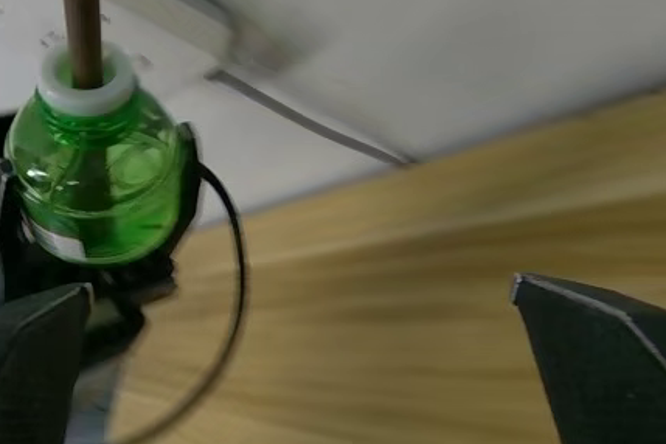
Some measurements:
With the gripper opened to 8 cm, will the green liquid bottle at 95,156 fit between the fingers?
yep
